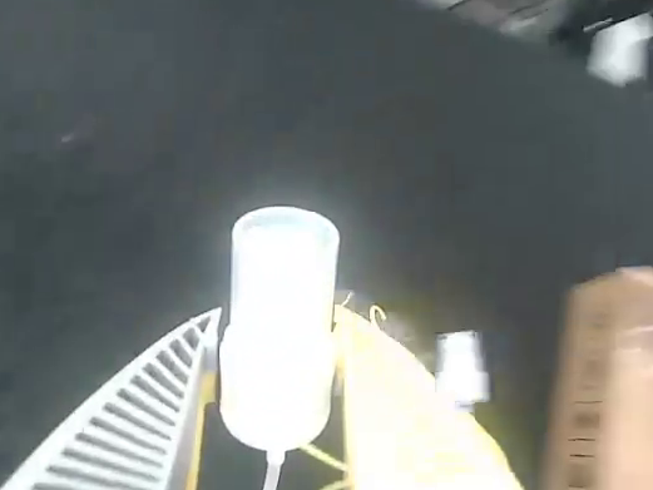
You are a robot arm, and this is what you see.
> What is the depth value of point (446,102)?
About 45.0 cm from the camera.
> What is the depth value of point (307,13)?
About 45.3 cm from the camera.
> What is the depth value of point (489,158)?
About 44.0 cm from the camera.
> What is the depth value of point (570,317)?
About 41.4 cm from the camera.
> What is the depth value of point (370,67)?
About 44.7 cm from the camera.
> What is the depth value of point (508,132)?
About 45.3 cm from the camera.
